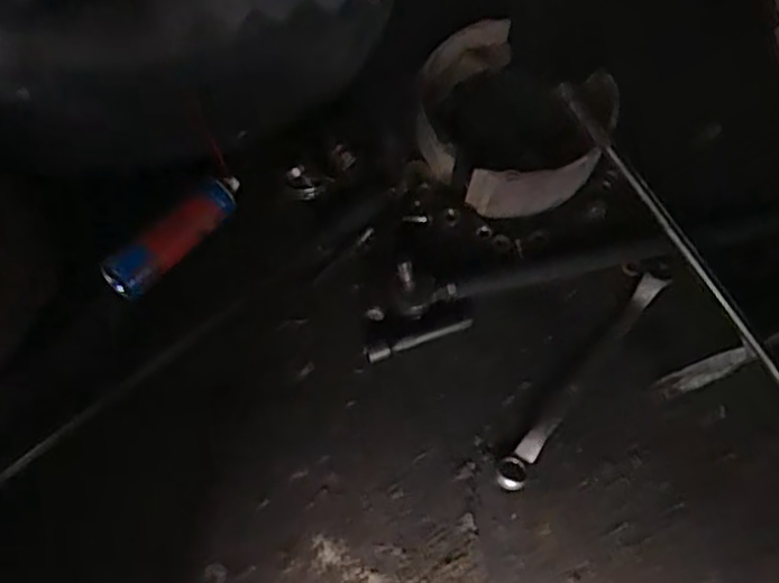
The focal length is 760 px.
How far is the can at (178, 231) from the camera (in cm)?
82.4
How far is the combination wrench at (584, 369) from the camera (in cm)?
79.6
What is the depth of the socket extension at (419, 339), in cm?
80.5
